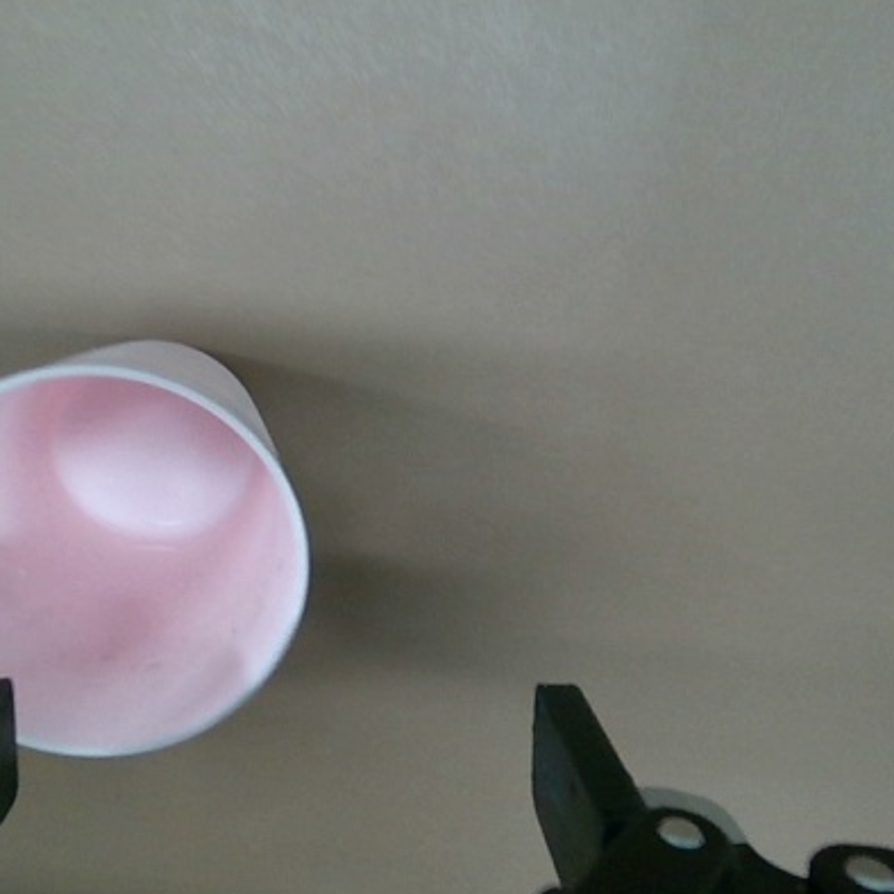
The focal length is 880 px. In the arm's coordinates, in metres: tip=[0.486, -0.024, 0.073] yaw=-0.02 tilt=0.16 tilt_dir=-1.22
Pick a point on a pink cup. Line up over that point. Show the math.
Pink cup: pixel (91, 532)
Spot straight below the gripper: (279, 524)
Gap right in the picture ≈ -0.049 m
Gap up in the picture ≈ 0.005 m
Picture right, in the arm's axes = (cos(yaw), sin(yaw)) = (cos(-0.02), sin(-0.02)) = (1.000, -0.020)
Picture up, in the arm's axes = (-sin(yaw), cos(yaw)) = (0.020, 1.000)
Move = gap right × picture right + gap up × picture up = -0.049 × (1.000, -0.020) + 0.005 × (0.020, 1.000) = (-0.049, 0.006) m
Goal = tip + move = (0.486, -0.024) + (-0.049, 0.006) = (0.437, -0.018) m
Distance to move = √((-0.049)² + 0.006²) = 0.049 m
Lined up before the move (within 0.02 m)? 0.049 ≥ 0.02, so no
